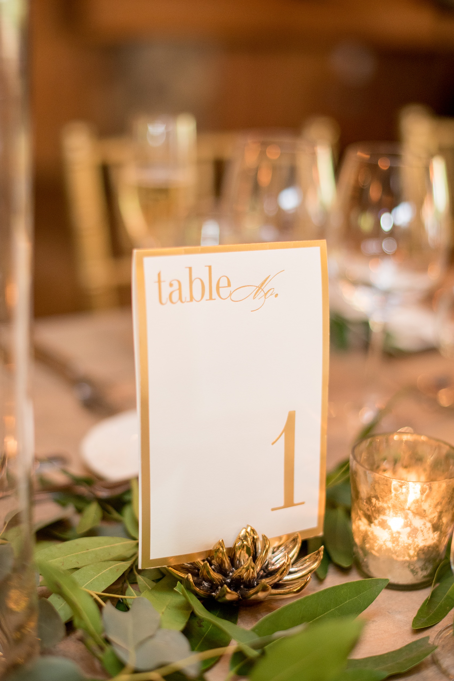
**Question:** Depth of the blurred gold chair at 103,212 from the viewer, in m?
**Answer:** Around 1.574 m.

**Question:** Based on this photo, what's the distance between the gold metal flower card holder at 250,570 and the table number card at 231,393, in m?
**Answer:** Around 0.086 m.

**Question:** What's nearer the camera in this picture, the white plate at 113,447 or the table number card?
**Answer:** The table number card.

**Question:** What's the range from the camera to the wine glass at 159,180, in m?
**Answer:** Around 1.065 m.

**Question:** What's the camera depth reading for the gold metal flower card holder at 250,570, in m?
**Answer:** Around 0.467 m.

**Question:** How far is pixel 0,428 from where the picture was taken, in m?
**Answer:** Around 0.416 m.

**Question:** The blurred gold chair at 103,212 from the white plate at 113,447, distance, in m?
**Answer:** Around 0.964 m.

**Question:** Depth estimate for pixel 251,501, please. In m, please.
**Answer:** Around 0.500 m.

